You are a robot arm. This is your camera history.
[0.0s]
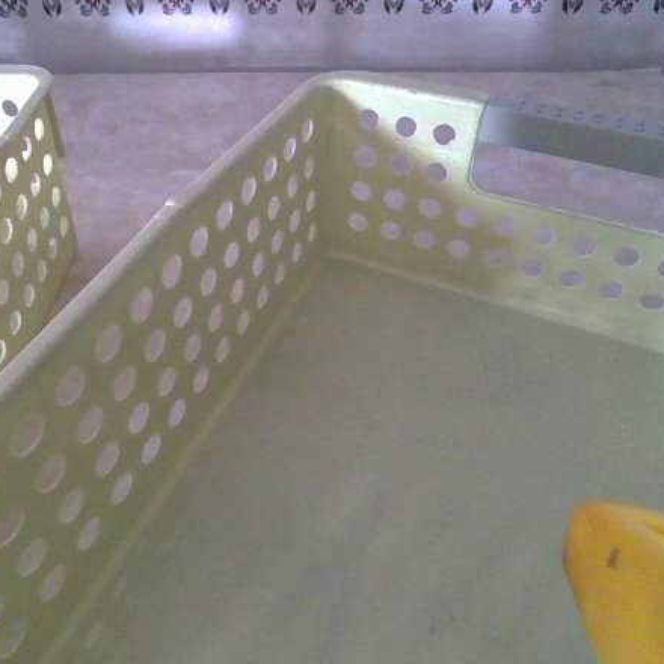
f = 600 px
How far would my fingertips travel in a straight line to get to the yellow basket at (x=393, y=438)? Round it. 12 centimetres
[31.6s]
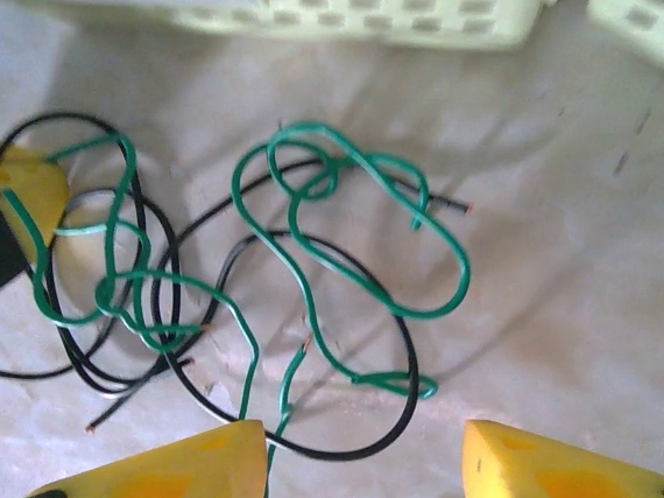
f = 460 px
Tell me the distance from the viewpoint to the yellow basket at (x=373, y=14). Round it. 13 centimetres
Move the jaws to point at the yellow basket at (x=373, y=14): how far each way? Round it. 0 centimetres to the right and 8 centimetres up
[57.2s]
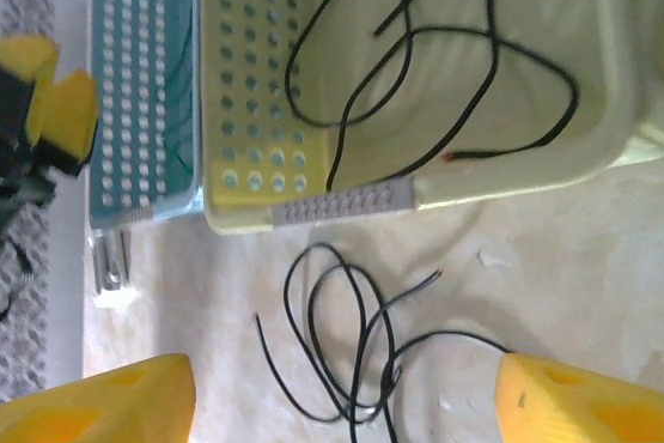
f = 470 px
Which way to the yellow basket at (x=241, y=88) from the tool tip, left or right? left
